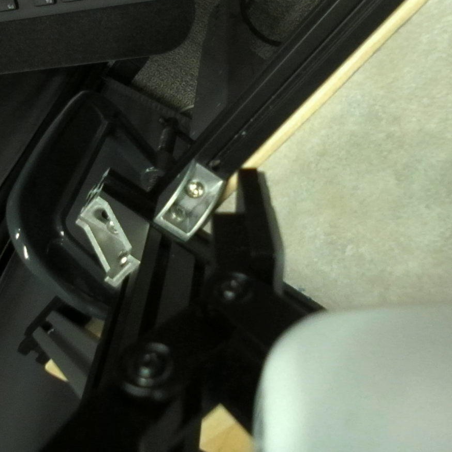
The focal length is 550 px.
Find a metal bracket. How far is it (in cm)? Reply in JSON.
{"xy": [191, 196], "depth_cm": 26.2}
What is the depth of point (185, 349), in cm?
10.0
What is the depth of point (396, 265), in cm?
28.2
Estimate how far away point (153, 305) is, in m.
0.22
